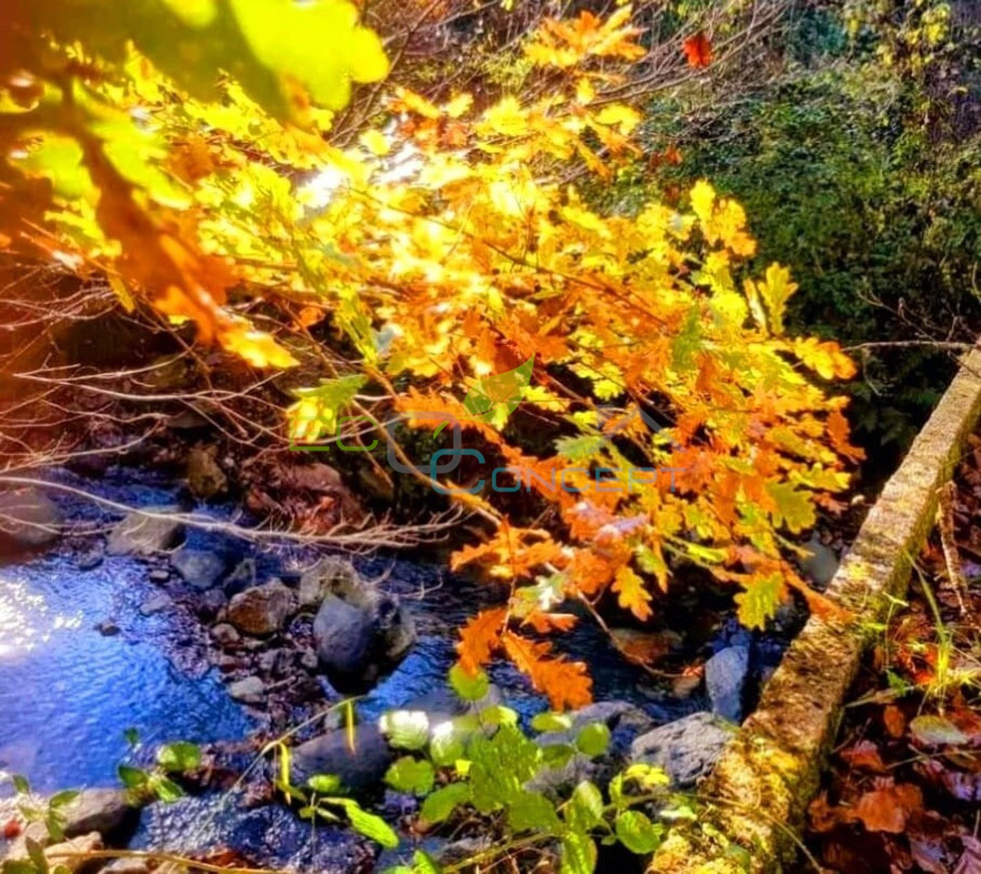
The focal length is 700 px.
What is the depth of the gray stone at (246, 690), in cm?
493.0
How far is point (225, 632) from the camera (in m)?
5.352
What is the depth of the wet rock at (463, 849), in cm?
343.4
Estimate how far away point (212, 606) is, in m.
5.590
